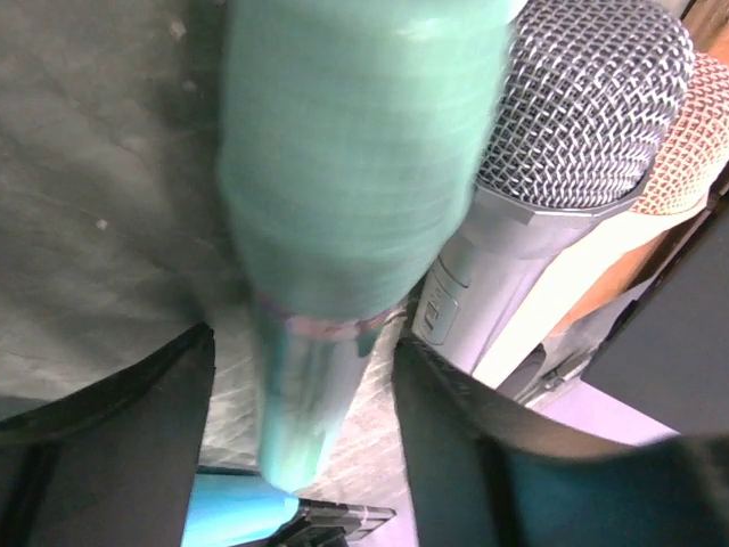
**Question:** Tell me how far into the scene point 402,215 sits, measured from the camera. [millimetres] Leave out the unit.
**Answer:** 88

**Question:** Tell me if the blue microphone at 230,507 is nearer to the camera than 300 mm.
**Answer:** yes

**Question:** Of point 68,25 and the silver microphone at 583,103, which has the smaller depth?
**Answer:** point 68,25

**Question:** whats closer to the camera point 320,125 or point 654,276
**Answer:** point 320,125

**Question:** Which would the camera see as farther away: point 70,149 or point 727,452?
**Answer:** point 70,149

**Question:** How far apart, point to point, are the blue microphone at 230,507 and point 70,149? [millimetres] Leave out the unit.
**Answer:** 199

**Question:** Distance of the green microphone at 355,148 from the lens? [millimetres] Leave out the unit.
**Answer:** 77

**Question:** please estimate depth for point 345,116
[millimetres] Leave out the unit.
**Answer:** 74

